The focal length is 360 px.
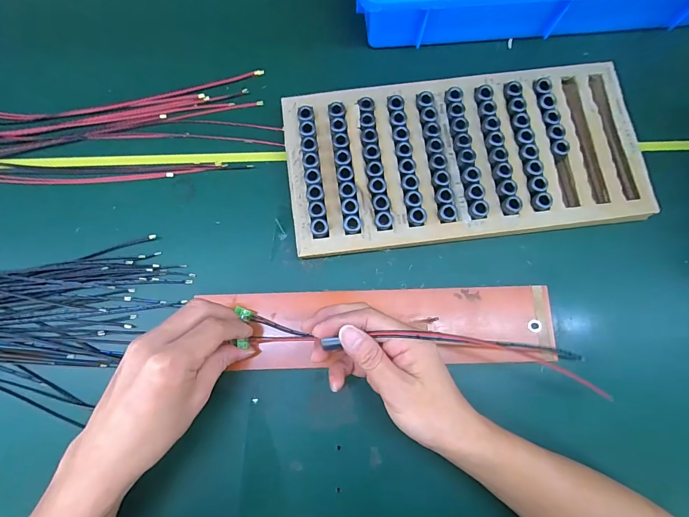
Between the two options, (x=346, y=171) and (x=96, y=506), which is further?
(x=346, y=171)

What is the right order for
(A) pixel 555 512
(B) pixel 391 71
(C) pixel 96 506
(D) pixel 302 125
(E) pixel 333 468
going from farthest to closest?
(B) pixel 391 71 → (D) pixel 302 125 → (E) pixel 333 468 → (A) pixel 555 512 → (C) pixel 96 506

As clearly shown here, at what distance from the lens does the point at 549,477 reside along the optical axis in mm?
276

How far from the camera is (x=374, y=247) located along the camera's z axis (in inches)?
13.90

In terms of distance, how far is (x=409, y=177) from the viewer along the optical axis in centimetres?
35.5

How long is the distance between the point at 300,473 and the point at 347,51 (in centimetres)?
44.5

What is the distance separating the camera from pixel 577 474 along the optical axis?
0.914 feet

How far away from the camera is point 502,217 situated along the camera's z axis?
354 millimetres

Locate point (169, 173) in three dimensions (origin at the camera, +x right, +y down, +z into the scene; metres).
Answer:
(-0.187, -0.090, 0.385)

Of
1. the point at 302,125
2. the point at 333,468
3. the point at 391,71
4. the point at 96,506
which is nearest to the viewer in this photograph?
the point at 96,506

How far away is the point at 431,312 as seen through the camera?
0.353m

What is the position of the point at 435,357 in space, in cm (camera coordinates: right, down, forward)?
(7.1, 7.7, 28.2)

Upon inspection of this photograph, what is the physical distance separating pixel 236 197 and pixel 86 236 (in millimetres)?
157

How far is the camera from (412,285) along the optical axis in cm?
36.9

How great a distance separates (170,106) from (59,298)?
0.231 metres

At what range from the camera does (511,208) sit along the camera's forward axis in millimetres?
347

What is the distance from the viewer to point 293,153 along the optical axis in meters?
0.373

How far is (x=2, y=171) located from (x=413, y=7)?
18.22 inches

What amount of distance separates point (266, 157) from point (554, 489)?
0.391 m

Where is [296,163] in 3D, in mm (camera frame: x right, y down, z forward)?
(-49, -98, 372)

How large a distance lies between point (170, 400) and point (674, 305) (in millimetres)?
466

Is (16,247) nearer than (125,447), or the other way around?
(125,447)

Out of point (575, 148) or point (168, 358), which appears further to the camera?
point (575, 148)
